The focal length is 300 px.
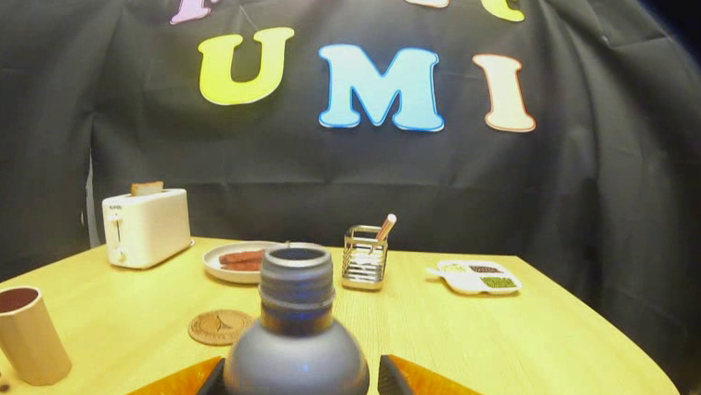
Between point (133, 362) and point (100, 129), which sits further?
point (100, 129)

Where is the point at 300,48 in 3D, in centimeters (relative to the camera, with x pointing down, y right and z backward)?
(-51.4, -12.7, -79.9)

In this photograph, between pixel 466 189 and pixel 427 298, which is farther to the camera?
pixel 466 189

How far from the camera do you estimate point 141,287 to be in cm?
41.2

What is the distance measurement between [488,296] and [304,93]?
72.2 cm

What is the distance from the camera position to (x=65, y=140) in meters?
0.748

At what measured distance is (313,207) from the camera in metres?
0.824

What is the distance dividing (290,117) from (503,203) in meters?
0.642

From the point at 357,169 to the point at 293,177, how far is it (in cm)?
17.6

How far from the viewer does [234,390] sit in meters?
0.087

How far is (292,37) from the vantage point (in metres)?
0.800

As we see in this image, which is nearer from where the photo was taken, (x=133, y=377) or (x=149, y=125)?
(x=133, y=377)

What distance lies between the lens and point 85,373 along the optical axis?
0.177m

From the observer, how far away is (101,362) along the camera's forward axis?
205 millimetres

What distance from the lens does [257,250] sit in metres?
0.616

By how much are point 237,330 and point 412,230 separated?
22.70 inches

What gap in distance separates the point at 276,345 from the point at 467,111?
0.828 m

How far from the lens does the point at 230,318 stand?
1.118 ft

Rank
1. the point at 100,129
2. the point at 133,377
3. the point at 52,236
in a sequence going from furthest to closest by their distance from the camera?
the point at 100,129
the point at 52,236
the point at 133,377

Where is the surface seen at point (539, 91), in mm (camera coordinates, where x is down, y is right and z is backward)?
(-391, 582, -739)

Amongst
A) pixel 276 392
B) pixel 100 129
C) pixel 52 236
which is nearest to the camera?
pixel 276 392

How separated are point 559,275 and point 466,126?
0.567 metres

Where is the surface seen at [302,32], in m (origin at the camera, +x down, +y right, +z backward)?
(-0.585, -0.120, -0.796)
